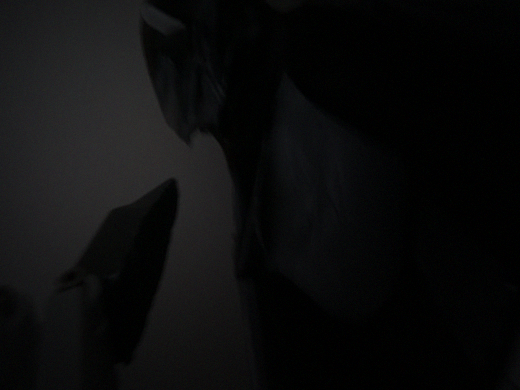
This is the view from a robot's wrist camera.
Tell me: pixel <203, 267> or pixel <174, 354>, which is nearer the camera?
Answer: Pixel <203, 267> is closer.
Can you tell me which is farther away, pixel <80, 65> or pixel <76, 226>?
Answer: Pixel <76, 226>, by depth.
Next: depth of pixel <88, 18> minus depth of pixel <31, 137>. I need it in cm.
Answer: Roughly -7.7 centimeters.
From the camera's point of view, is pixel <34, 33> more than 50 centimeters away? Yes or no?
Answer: No
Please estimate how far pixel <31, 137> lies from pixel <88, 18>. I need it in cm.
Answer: About 13.8 centimeters.
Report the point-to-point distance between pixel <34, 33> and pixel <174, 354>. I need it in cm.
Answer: That's roughly 26.6 centimeters.
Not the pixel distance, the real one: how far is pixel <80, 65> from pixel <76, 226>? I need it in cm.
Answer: Roughly 14.1 centimeters.
